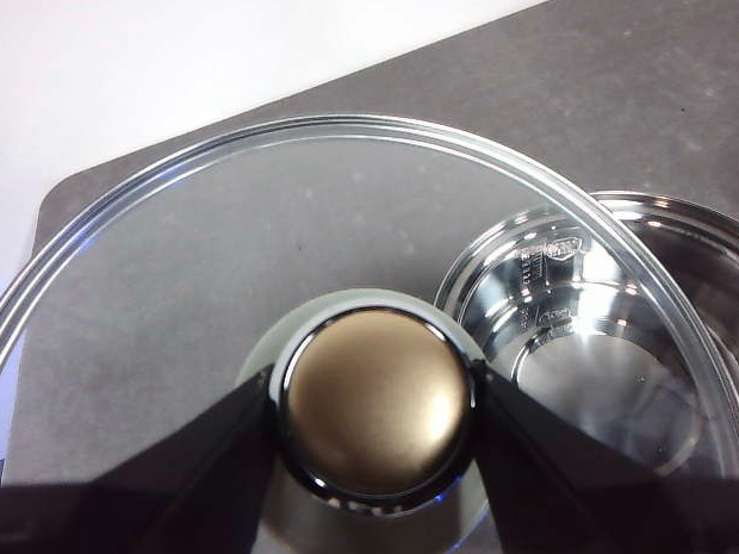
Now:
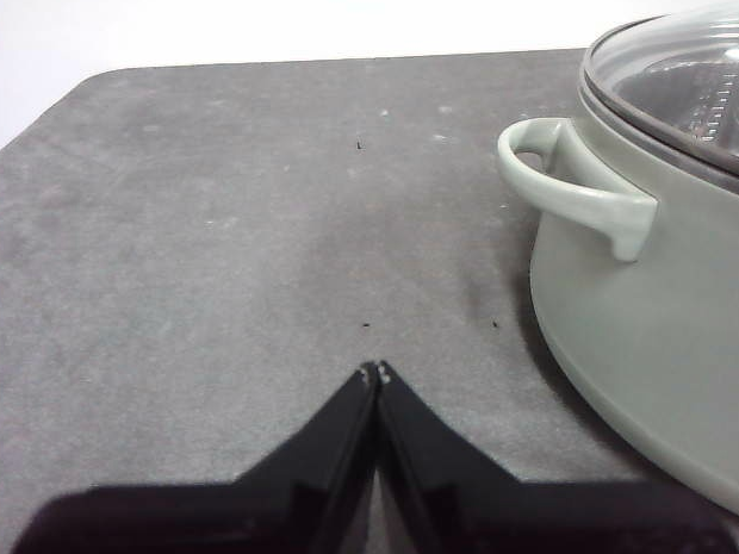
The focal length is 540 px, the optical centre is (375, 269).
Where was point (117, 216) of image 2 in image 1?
[146, 385]
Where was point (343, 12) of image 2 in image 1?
[243, 75]
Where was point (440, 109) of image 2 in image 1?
[354, 176]
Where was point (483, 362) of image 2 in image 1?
hidden
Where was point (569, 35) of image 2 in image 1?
[449, 28]
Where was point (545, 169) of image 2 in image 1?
hidden
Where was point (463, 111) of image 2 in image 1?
[373, 176]
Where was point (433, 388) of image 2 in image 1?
hidden
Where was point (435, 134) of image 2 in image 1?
[356, 215]
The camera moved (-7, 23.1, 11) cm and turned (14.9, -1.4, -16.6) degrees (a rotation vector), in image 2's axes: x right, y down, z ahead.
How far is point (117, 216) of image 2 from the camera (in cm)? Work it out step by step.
In image 1: (146, 385)
Lens distortion: small
With the camera's turn undone = (146, 385) rotated by (-14.9, 1.4, 16.6) degrees = (98, 463)
Disparity in y = 463 - 216 = 247 px
Pixels from centre = 463 - 269 = 194 px
Depth = (focal length * move down - pixels from centre * move ahead) / disparity = (540 * 23.1 - 194 * 11) / 247 = (12474 - 2134) / 247 = 10340 / 247 = 41.9 cm
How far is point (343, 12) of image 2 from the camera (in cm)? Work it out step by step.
In image 1: (243, 75)
Lens distortion: small
With the camera's turn undone = (243, 75) rotated by (-14.9, 1.4, 16.6) degrees = (302, 197)
Disparity in y = 197 - 12 = 185 px
Pixels from centre = 197 - 269 = -72 px
Depth = (focal length * move down - pixels from centre * move ahead) / disparity = (540 * 23.1 - (-72) * 11) / 185 = (12474 - (-792)) / 185 = 13266 / 185 = 71.7 cm
